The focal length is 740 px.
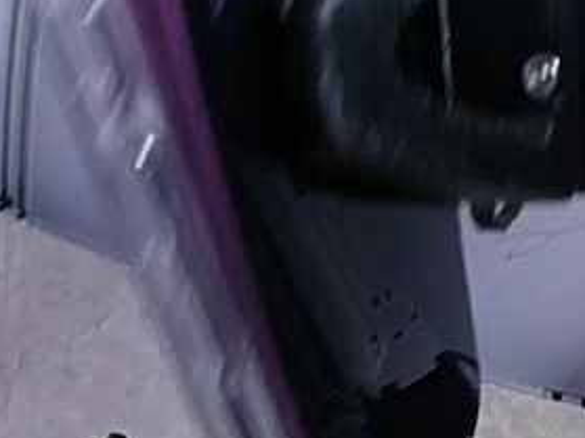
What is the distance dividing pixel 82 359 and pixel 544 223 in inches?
17.17

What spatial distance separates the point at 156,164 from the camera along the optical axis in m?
0.064

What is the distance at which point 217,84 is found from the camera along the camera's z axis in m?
0.066

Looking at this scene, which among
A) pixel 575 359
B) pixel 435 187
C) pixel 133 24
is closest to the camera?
pixel 133 24

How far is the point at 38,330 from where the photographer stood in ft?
2.027

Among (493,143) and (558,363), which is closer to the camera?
(493,143)

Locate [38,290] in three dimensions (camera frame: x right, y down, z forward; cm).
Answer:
(-23.9, 7.0, 67.2)

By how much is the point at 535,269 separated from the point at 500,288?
1.63 inches

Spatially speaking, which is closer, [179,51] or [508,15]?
[179,51]

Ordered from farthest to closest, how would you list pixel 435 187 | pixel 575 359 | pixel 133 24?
1. pixel 575 359
2. pixel 435 187
3. pixel 133 24

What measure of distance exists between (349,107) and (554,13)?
5.7 centimetres

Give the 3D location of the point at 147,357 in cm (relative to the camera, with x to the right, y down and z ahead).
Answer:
(-12.4, 11.8, 61.7)

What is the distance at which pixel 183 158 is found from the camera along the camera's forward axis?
2.52 inches

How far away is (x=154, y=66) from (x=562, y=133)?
0.266 ft

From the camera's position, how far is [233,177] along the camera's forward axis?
0.069 metres

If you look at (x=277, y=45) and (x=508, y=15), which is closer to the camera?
(x=277, y=45)

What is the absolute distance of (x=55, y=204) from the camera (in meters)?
0.861

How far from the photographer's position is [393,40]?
0.255 ft

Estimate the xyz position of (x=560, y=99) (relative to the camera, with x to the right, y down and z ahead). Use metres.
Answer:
(0.044, -0.019, 0.116)

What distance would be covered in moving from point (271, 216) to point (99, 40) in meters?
0.025

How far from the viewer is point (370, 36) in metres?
0.073

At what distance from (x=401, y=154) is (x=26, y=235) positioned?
73.7 cm

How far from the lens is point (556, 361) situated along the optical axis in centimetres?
72.3
